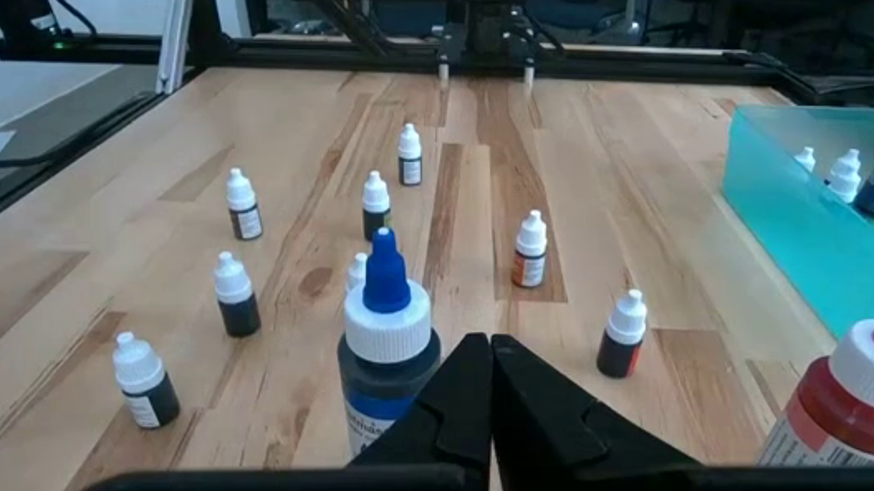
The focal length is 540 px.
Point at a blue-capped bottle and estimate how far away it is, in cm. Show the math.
Position in the image: (391, 343)
Edge pixels: (338, 346), (436, 333)
Span in the image = √((436 − 338)² + (346 − 333)²) = 99 px
True span ≈ 3.2 cm
Distance from the camera = focal length × true span / span in the image = 540 × 3.2 / 99 = 17.5 cm
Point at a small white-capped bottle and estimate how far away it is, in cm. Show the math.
Position in the image: (530, 243)
Edge pixels: (526, 287), (536, 210)
Span in the image = √((536 − 526)² + (287 − 210)²) = 78 px
True span ≈ 4.8 cm
Distance from the camera = focal length × true span / span in the image = 540 × 4.8 / 78 = 33.2 cm
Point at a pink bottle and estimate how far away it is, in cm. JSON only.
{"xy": [858, 420], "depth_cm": 15.6}
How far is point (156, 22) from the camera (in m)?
2.540
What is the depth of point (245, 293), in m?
0.281
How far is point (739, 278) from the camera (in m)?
0.346
